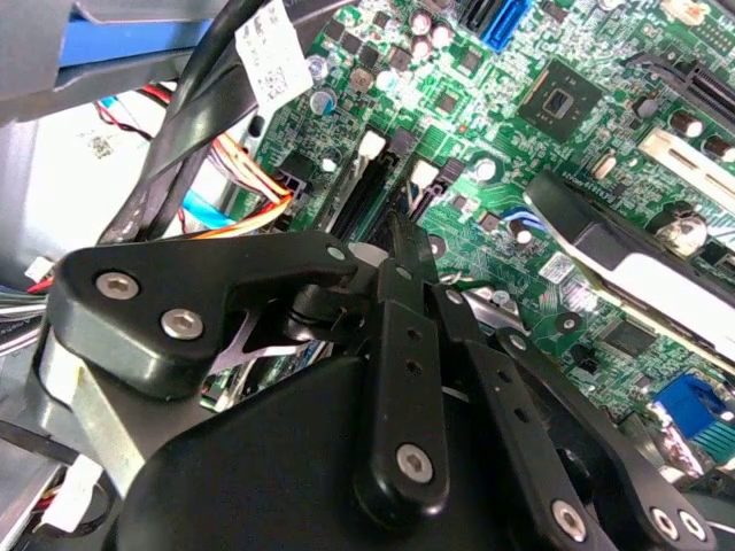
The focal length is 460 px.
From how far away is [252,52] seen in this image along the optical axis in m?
0.093

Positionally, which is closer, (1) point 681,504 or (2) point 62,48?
(2) point 62,48

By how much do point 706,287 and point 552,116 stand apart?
7.8 cm

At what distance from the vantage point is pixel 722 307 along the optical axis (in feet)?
0.392

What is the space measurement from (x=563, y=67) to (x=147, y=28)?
13.0cm

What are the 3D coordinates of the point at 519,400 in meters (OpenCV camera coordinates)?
(0.031, 0.026, 0.092)

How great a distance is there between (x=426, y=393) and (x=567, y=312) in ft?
0.487

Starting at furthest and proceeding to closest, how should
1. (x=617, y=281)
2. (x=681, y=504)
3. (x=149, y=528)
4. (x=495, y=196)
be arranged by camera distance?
(x=495, y=196), (x=617, y=281), (x=681, y=504), (x=149, y=528)

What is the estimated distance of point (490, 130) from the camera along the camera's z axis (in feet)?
0.546

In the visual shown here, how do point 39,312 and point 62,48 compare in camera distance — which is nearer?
point 62,48

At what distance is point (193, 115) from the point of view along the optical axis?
4.11 inches

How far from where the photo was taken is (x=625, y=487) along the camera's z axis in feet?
0.288

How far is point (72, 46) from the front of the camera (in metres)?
0.068

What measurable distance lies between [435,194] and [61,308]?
127 millimetres

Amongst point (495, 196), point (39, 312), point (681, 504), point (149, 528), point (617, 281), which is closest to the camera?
point (149, 528)

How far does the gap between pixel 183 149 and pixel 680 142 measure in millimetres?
157

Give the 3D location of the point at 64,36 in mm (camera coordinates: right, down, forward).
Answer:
(-43, -33, 64)

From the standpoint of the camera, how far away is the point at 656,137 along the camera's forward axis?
6.22 inches

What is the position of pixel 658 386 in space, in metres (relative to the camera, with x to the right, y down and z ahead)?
(0.146, 0.057, 0.225)

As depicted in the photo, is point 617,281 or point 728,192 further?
point 728,192

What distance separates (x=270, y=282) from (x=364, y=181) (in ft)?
0.267

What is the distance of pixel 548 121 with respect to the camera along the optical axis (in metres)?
0.164

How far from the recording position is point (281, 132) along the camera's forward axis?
0.169 metres
